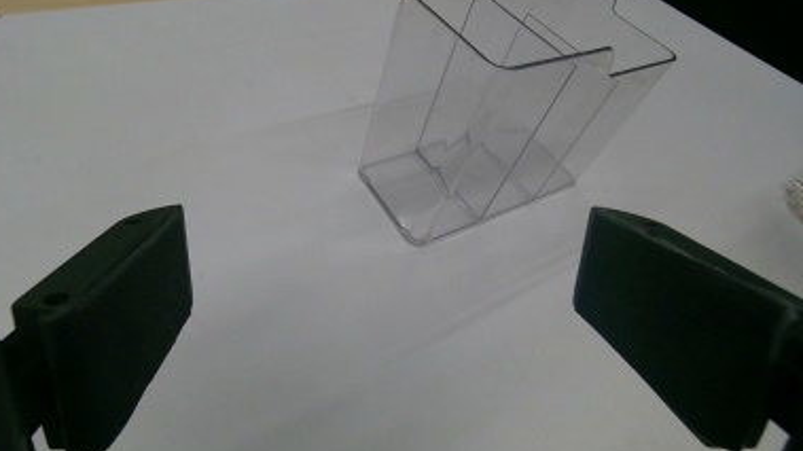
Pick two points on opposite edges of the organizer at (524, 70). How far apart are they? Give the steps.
Physical size ~ 14.1 cm
Opposite edges: (368, 133), (633, 25)
Size in pixels = sqrt((633 - 368)**2 + (133 - 25)**2) = 286 px
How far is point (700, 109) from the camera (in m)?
0.363
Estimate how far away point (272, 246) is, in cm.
21.2
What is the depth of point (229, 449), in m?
0.158
